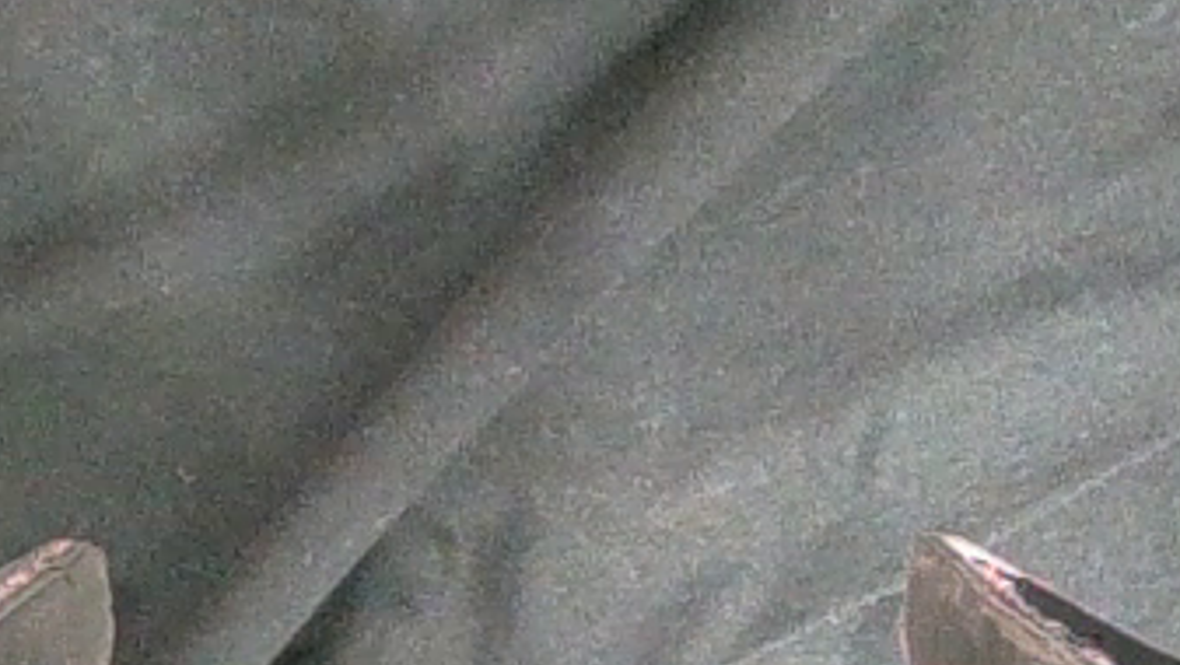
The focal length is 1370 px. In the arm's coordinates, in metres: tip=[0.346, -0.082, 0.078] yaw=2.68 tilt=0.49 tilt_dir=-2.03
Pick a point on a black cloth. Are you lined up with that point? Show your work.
Black cloth: pixel (849, 54)
Where the gripper would land: (504, 416)
Error right in the picture ≈ 0.043 m
Error up in the picture ≈ 0.049 m
Picture right, in the arm's axes = (cos(yaw), sin(yaw)) = (cos(2.68), sin(2.68)) = (-0.895, 0.445)
Picture up, in the arm's axes = (-sin(yaw), cos(yaw)) = (-0.445, -0.895)
Move = error right * picture right + error up * picture up = 0.043 * (-0.895, 0.445) + 0.049 * (-0.445, -0.895) = (-0.060, -0.025) m
New position = tip + move = (0.346, -0.082) + (-0.060, -0.025) = (0.286, -0.107) m
Distance to move = sqrt((-0.060)^2 + (-0.025)^2) = 0.065 m
Lined up (within 0.02 m)? 0.065 >= 0.02, so no
